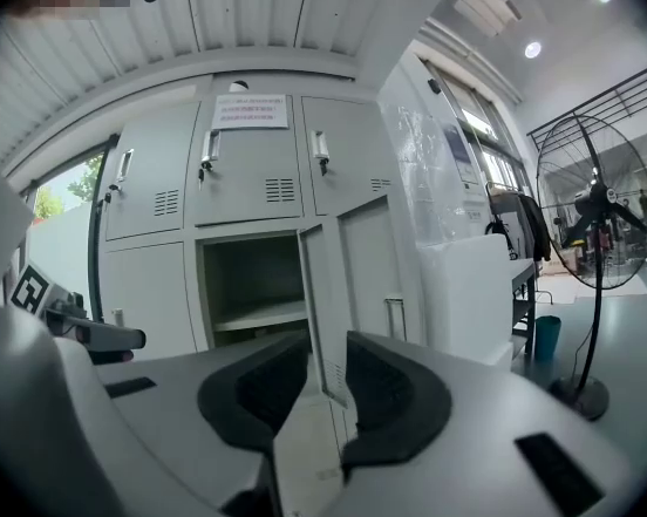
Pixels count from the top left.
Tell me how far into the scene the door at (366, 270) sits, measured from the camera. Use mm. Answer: Roughly 278 mm.
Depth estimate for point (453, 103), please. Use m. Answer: Roughly 1.821 m.
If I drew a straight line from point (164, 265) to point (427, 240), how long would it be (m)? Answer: Roughly 0.820 m.
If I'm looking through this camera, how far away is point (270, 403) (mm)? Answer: Roughly 73 mm.
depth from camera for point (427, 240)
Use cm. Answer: Roughly 61.4 cm.
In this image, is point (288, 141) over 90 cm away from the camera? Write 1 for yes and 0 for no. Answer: 0
